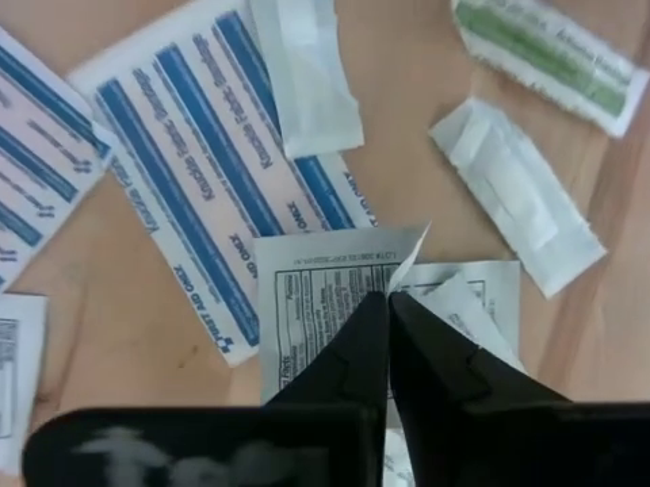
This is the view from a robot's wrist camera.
From the viewpoint of this photo, the printed white packet near <317, 292> is 12.4cm away.
The camera is separated from point <282, 236> by 12.3cm.
The range from the camera to point <301, 72> is 11.7cm.
